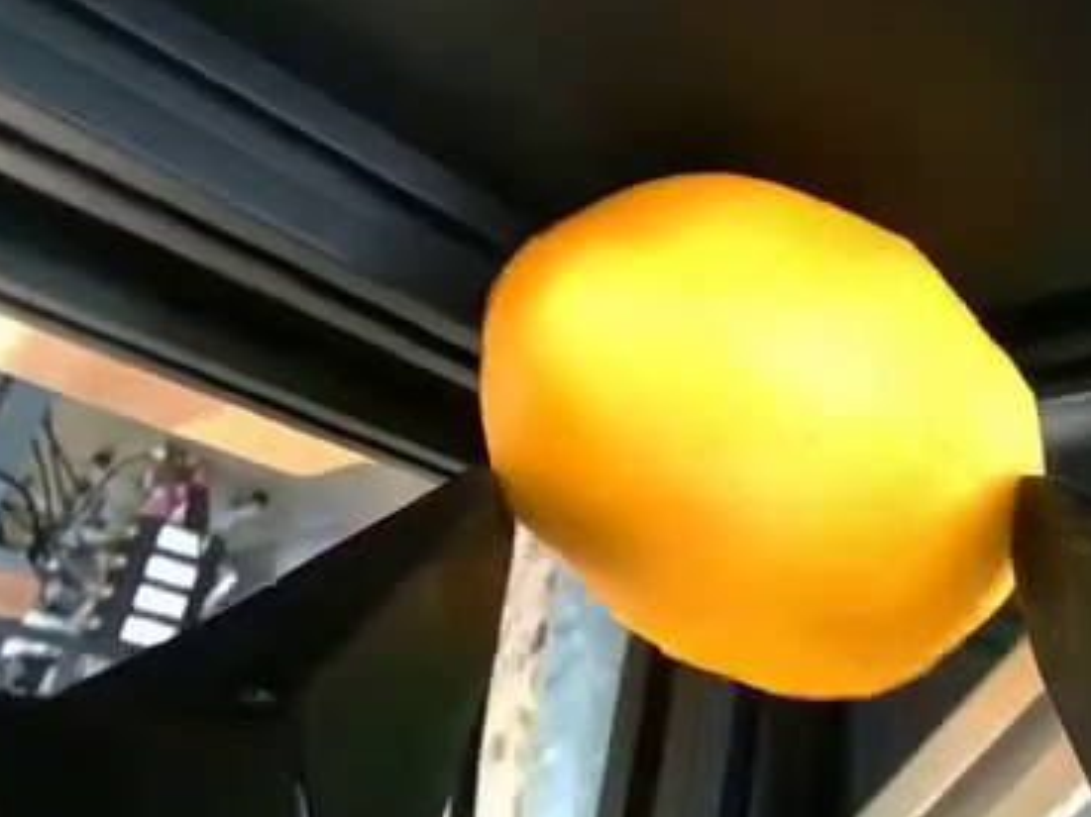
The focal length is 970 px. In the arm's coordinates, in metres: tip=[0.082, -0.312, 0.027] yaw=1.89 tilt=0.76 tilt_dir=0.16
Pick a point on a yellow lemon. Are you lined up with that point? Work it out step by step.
Yellow lemon: at (762, 405)
Where the gripper would land if it went straight down: (731, 510)
Offset right in the picture ≈ 0.002 m
Offset up in the picture ≈ 0.015 m
Picture right, in the arm's axes = (cos(yaw), sin(yaw)) = (cos(1.89), sin(1.89)) = (-0.314, 0.949)
Picture up, in the arm's axes = (-sin(yaw), cos(yaw)) = (-0.949, -0.314)
Move = offset right · picture right + offset up · picture up = 0.002 · (-0.314, 0.949) + 0.015 · (-0.949, -0.314) = (-0.015, -0.003) m
Target = tip + move = (0.082, -0.312) + (-0.015, -0.003) = (0.067, -0.315) m
Distance to move = √((-0.015)² + (-0.003)²) = 0.015 m
Lined up (within 0.02 m)? 0.015 < 0.02, so yes
